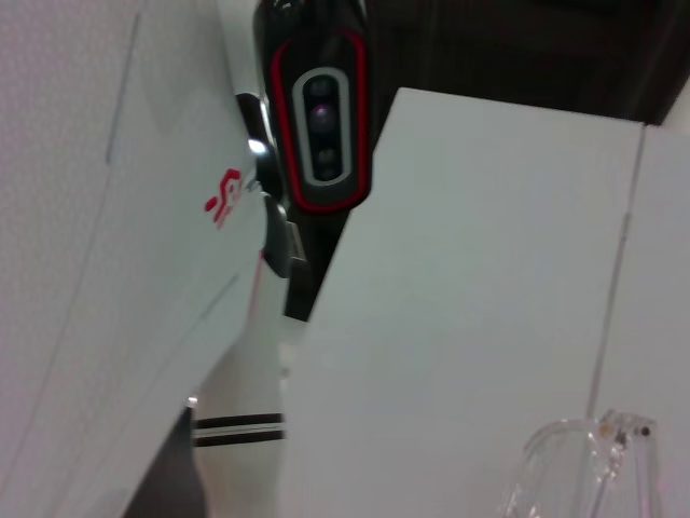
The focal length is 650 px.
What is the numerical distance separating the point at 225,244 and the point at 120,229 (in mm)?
96

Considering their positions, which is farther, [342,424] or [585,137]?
[585,137]

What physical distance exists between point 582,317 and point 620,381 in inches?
3.44

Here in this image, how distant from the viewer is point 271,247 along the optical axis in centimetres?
47.4

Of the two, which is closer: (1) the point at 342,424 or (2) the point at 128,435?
(2) the point at 128,435

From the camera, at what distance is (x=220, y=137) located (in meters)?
0.27

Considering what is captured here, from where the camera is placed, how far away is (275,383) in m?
0.48

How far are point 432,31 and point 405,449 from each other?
1.81 m

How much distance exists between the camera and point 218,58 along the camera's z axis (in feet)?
0.82

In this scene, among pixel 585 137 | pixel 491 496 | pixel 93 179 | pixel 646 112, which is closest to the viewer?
pixel 93 179

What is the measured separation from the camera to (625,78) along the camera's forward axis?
2.09m

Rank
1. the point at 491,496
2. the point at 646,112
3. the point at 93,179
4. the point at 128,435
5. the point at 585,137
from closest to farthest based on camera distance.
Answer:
the point at 93,179
the point at 128,435
the point at 491,496
the point at 585,137
the point at 646,112

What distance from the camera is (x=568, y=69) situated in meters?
2.17

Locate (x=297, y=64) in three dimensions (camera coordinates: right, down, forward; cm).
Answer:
(-2.3, -8.3, 27.7)

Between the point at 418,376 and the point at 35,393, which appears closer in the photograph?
the point at 35,393

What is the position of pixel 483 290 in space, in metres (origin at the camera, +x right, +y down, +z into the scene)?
(0.170, 0.039, 0.845)

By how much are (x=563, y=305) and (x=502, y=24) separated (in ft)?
5.13

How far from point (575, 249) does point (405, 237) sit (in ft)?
0.73

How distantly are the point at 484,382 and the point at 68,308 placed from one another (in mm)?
633

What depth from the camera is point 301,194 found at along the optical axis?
0.34 metres

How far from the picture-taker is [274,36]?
0.27m

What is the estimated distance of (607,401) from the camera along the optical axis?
2.523 feet

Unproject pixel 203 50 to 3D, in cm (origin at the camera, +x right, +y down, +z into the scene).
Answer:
(-5.4, -7.6, 23.8)
